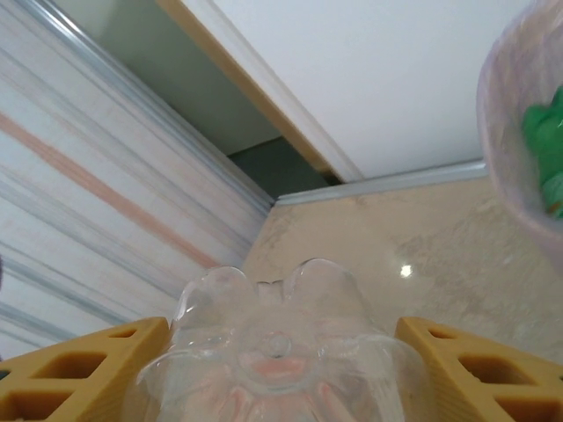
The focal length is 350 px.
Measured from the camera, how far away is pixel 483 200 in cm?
55.0

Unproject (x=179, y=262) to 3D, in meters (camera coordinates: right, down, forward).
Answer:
(-0.259, 0.138, 0.892)

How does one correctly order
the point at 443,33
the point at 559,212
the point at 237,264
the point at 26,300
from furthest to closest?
the point at 237,264 → the point at 26,300 → the point at 443,33 → the point at 559,212

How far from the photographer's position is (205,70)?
303.3 cm

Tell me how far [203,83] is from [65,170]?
2.671 meters

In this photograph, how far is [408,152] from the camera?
29.77 inches

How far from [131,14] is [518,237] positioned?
3242 millimetres

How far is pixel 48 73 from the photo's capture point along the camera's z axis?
737mm

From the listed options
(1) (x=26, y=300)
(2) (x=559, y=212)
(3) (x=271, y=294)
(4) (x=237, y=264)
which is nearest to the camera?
(3) (x=271, y=294)

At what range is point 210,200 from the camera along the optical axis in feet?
3.154

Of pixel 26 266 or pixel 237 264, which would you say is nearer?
pixel 26 266

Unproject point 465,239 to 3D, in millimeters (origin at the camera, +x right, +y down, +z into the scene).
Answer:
(287, 47, 531)

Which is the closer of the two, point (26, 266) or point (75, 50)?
point (26, 266)

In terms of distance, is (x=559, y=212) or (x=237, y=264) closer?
(x=559, y=212)

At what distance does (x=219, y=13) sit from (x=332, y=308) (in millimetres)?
711

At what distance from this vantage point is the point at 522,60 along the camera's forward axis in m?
0.272

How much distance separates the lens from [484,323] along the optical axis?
1.450 feet

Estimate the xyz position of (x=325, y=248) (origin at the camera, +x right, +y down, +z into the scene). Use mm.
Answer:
(98, 85, 745)

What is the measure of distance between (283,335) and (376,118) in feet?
2.302

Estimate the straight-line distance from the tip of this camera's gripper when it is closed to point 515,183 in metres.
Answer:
0.177

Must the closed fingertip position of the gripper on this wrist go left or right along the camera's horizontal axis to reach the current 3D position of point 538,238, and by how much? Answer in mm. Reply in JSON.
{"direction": "right", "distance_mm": 131}

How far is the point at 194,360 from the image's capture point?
0.070m

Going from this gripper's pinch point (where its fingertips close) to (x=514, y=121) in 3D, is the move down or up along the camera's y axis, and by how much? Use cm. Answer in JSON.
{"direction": "up", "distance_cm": 9.8}

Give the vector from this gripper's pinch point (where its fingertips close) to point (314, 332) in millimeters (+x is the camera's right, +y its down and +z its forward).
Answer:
(7, -7, -18)

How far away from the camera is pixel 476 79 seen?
1.821 feet

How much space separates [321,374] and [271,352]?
1.1cm

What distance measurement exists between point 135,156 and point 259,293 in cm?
84.2
